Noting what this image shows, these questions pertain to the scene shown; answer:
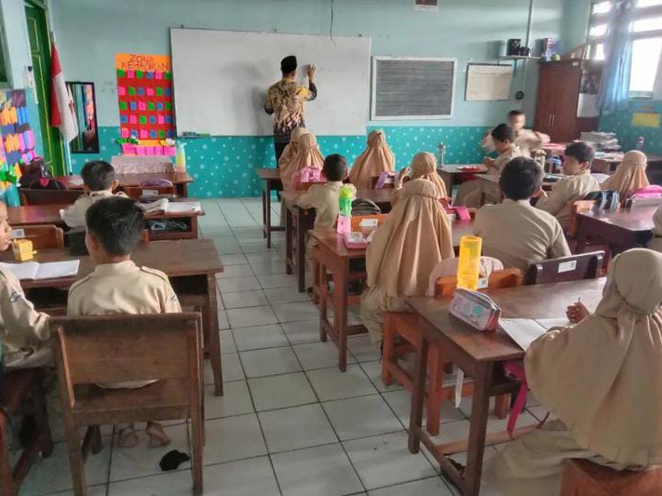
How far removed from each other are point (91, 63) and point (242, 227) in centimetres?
279

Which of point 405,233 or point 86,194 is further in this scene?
point 86,194

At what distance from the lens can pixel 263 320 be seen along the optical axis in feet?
11.5

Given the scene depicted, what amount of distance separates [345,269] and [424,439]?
3.14 ft

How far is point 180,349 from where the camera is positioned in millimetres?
1690

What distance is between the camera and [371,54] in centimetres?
729

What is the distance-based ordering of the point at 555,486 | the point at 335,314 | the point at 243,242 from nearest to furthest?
the point at 555,486 < the point at 335,314 < the point at 243,242

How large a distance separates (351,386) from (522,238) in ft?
3.71

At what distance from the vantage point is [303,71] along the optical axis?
7.05 m

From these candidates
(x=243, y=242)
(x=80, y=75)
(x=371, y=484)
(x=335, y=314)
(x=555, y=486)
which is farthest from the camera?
(x=80, y=75)

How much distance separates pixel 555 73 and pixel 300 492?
7.34 m

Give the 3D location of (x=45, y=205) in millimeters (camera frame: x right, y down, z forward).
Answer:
(-1929, -289, 3564)

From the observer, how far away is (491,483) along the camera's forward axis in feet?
6.74

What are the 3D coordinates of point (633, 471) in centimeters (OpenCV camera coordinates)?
(82, 61, 143)

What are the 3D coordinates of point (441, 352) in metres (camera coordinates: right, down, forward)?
(0.44, 0.42, 2.11)

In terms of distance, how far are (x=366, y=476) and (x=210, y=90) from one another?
5774 millimetres

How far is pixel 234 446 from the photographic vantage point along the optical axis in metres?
2.26

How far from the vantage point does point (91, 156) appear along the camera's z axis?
262 inches

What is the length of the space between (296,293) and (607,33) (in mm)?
5862

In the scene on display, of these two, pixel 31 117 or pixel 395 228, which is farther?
pixel 31 117

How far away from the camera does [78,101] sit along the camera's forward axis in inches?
251

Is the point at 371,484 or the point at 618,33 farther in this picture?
the point at 618,33

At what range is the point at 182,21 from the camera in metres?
6.51
